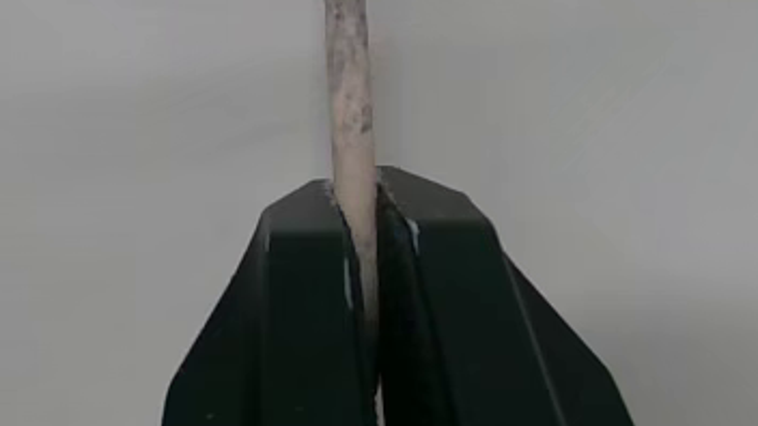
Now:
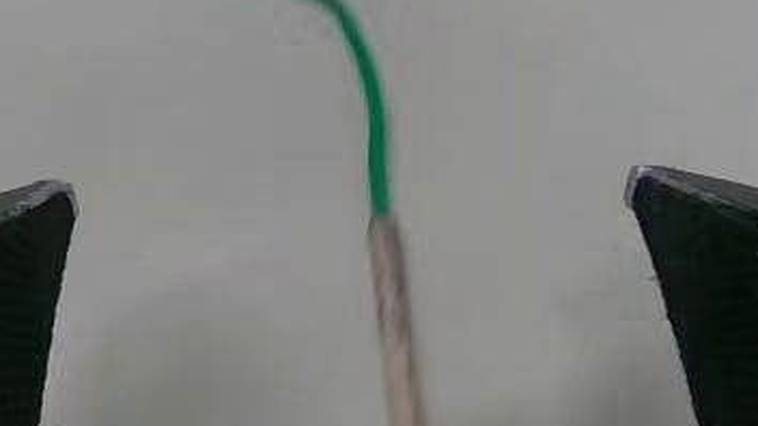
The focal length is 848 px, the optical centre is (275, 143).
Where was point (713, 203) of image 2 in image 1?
on the gripper
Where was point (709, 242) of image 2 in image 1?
on the gripper
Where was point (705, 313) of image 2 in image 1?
on the gripper
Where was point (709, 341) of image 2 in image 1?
on the gripper
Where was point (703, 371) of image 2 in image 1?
on the gripper
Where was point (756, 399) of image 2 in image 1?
on the gripper
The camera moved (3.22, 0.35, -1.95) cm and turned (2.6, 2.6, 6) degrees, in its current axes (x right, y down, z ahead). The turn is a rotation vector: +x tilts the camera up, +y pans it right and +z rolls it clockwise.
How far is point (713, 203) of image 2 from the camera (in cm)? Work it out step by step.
In image 1: it moves with the camera, so can't triangulate
Depth by eye ≈ 8.4 cm
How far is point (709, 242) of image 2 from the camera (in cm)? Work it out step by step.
In image 1: it moves with the camera, so can't triangulate
Depth by eye ≈ 8.5 cm
